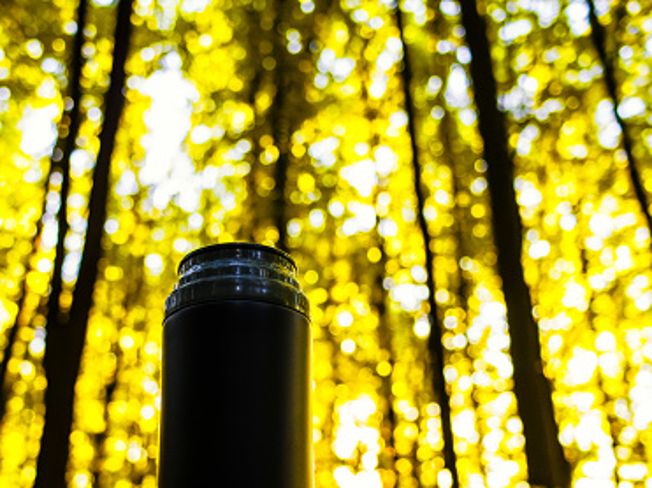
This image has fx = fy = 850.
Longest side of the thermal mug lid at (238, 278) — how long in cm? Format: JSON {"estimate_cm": 5.5}
